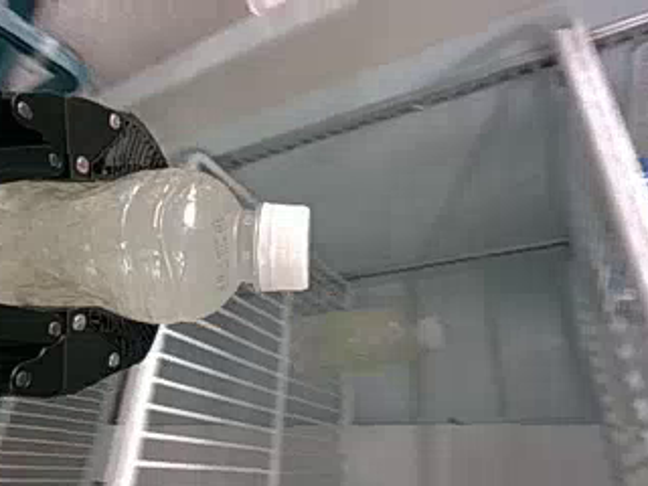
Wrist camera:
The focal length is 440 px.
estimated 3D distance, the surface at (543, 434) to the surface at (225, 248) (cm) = 44.5
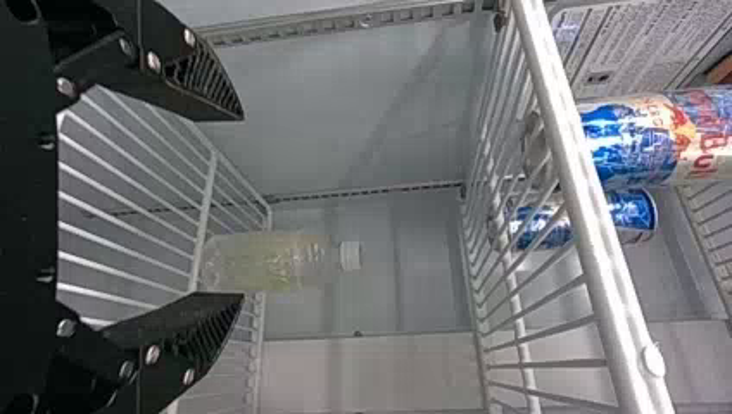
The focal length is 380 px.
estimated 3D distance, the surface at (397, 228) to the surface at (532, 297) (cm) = 19.8
